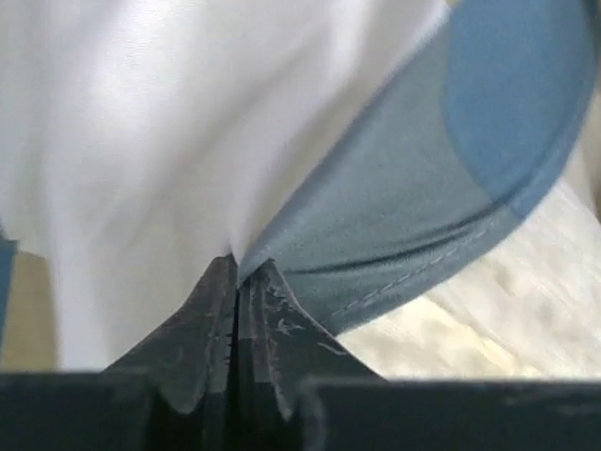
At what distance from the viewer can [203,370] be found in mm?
79

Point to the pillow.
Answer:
(504, 301)

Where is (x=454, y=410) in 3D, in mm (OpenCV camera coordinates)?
(8, 10, 33)

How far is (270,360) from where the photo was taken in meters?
0.082

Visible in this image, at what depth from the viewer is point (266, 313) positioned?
10.2 centimetres

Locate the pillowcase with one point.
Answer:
(147, 73)

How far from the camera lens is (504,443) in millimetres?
32

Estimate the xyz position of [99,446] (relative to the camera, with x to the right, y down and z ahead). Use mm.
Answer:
(-10, 11, 31)

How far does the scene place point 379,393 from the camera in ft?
0.110

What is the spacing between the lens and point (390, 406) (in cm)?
3.3

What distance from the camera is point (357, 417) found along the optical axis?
3.3cm

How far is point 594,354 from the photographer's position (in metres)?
0.186
